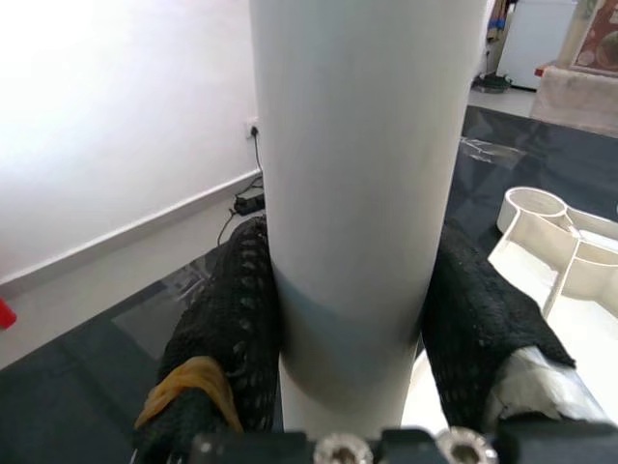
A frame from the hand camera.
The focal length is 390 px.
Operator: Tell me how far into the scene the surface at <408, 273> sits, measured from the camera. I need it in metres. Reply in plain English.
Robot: Close to 0.067 m.
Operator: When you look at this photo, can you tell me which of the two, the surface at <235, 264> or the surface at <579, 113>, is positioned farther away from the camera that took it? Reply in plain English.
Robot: That would be the surface at <579, 113>.
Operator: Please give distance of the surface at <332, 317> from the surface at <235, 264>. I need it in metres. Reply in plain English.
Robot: approx 0.021 m
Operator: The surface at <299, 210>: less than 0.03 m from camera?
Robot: No.
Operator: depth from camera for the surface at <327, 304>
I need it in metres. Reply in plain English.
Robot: Around 0.069 m.
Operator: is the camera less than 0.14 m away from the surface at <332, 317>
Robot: Yes.
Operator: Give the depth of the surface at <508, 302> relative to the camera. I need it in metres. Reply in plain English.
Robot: The surface at <508, 302> sits about 0.063 m away.
